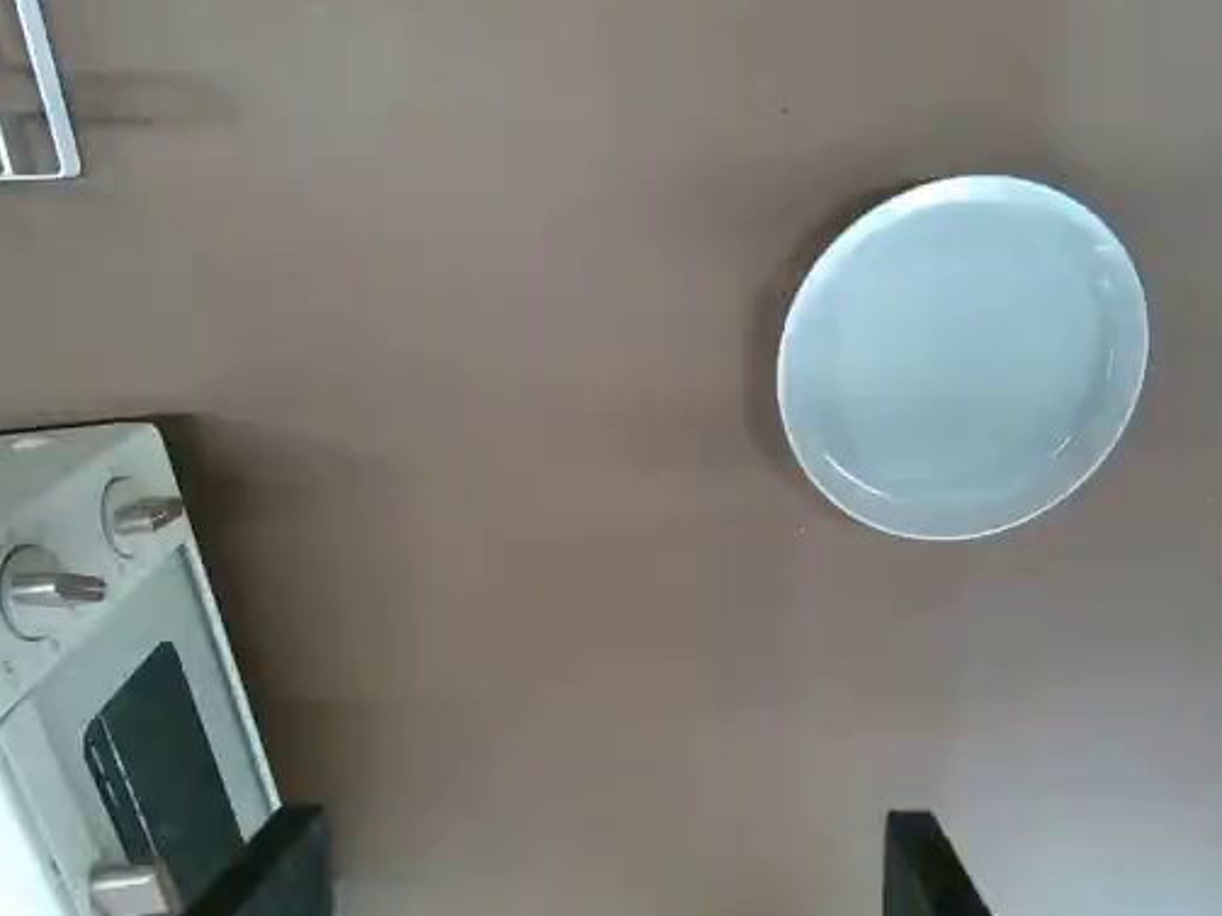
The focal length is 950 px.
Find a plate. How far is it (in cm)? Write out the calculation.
Location: (963, 353)
Endpoints: (778, 358), (1145, 358)
Size in the image = 1145 - 778 = 367 px
Real size ~ 18.4 cm
Distance = focal length * real size / size in the image = 950 * 18.4 / 367 = 47.6 cm
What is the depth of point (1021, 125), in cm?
44.5
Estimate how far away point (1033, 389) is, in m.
0.488
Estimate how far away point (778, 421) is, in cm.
50.0
